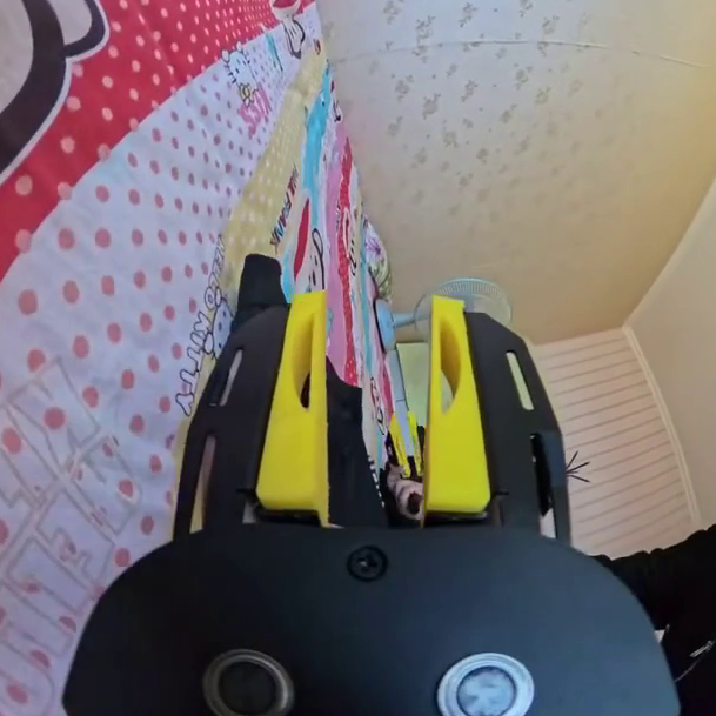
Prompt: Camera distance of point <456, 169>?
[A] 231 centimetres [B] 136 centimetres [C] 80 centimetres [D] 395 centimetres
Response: B

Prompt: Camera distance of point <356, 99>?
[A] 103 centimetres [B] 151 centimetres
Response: A

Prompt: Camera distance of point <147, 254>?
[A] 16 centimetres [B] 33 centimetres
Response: A

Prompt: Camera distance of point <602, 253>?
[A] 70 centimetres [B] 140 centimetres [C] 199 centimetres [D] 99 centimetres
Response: C

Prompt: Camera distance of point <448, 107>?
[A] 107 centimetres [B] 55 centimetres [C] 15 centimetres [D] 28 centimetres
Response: A

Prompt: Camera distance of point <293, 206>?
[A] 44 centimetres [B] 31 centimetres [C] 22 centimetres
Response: A

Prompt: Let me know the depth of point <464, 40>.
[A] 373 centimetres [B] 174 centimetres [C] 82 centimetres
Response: C

